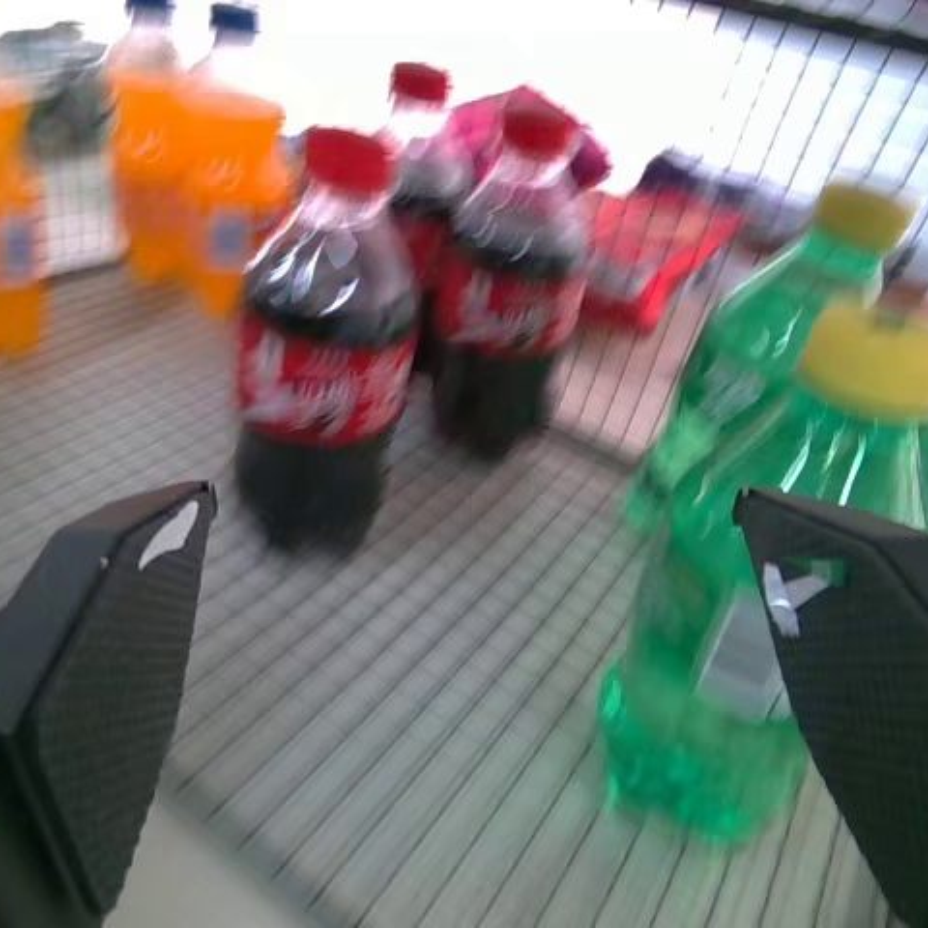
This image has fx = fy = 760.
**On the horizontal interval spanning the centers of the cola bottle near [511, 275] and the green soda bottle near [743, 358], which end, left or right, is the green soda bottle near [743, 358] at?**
Right

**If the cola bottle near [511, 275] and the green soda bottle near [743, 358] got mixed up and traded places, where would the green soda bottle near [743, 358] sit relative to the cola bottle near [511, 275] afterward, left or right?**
Left

